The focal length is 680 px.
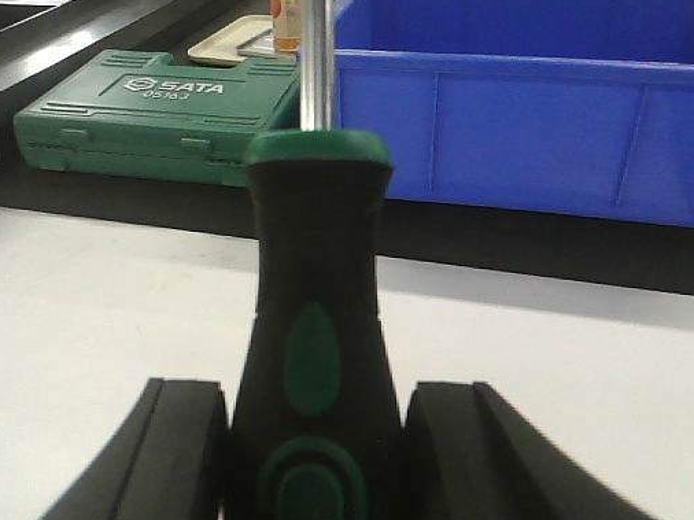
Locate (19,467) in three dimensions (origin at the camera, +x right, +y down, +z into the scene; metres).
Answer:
(-0.255, 0.162, 0.526)

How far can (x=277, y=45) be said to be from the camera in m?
1.211

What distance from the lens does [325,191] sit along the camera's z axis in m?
0.101

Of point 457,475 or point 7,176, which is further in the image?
point 7,176

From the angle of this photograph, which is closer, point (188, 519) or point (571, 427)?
point (188, 519)

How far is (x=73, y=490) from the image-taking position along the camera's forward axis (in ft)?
0.271

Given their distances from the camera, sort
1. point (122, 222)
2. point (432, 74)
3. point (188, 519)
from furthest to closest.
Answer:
1. point (122, 222)
2. point (432, 74)
3. point (188, 519)

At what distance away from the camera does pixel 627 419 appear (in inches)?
22.08

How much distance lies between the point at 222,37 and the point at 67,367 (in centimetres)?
83.9

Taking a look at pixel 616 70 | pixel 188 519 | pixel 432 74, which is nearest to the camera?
pixel 188 519

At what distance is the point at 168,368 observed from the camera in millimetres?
616

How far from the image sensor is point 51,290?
718 mm

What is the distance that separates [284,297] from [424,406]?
2.7 centimetres

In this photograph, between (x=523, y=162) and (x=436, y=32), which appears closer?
(x=523, y=162)

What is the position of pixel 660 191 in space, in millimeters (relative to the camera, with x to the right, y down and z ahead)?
(314, -69, 697)

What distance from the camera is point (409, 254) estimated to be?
753mm

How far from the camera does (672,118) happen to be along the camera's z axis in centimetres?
64.9

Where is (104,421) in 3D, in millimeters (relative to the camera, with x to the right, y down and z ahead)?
(-202, 135, 564)

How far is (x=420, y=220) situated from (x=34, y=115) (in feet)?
1.610

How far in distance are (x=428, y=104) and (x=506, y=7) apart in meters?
0.329

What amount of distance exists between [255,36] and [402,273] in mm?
739

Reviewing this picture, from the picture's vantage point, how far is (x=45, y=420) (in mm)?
566

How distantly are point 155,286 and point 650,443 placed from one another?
0.489 metres
